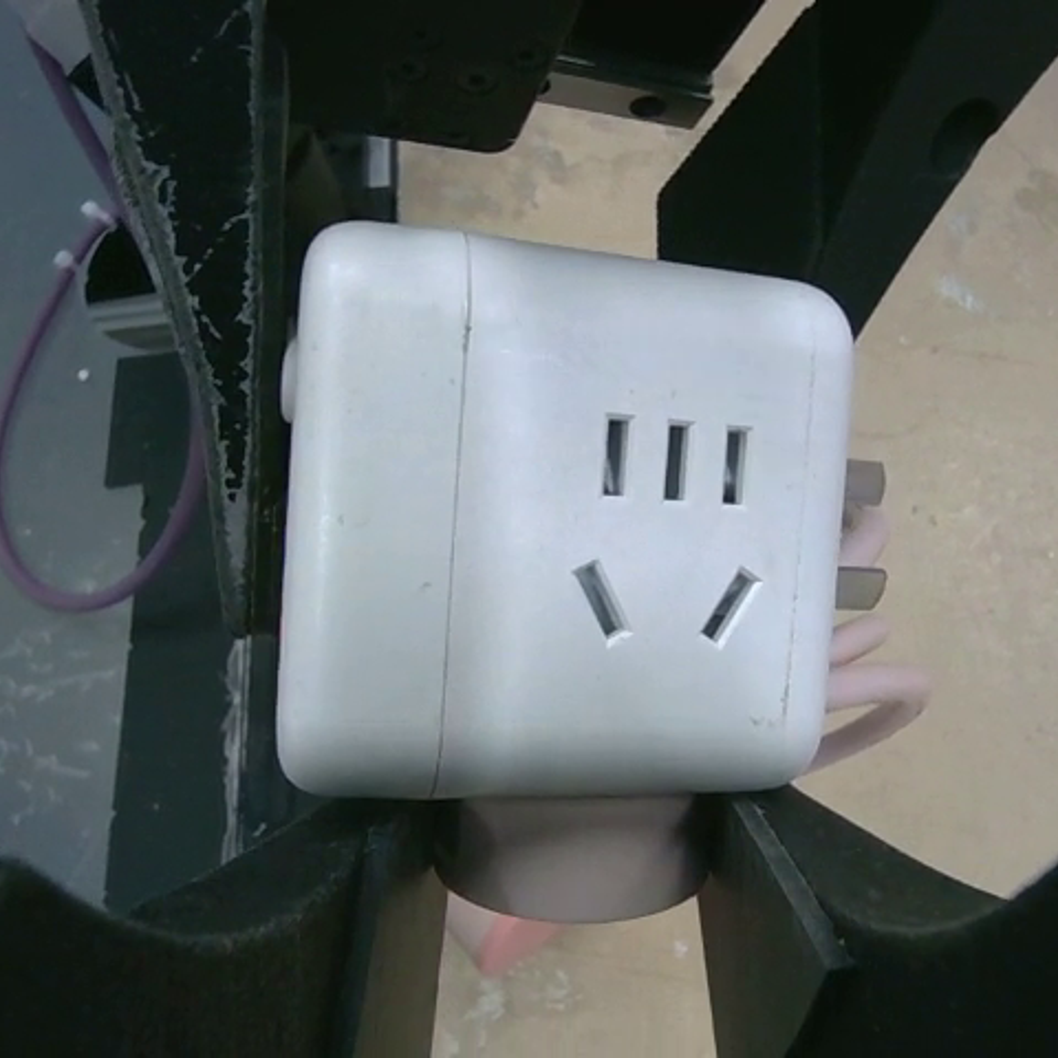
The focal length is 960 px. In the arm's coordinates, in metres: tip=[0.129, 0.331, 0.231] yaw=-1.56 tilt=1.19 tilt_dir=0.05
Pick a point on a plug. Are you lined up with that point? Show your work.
Plug: pixel (571, 408)
Spot straight below the gripper: (574, 711)
Offset right in the picture ≈ 0.006 m
Offset up in the picture ≈ 0.015 m
Picture right, in the arm's axes = (cos(yaw), sin(yaw)) = (cos(-1.56), sin(-1.56)) = (0.011, -1.000)
Picture up, in the arm's axes = (-sin(yaw), cos(yaw)) = (1.000, 0.011)
Move = offset right · picture right + offset up · picture up = 0.006 · (0.011, -1.000) + 0.015 · (1.000, 0.011) = (0.015, -0.006) m
New position = tip + move = (0.129, 0.331) + (0.015, -0.006) = (0.144, 0.325) m
Distance to move = √(0.015² + (-0.006)²) = 0.016 m
Lined up (within 0.02 m)? 0.016 < 0.02, so yes
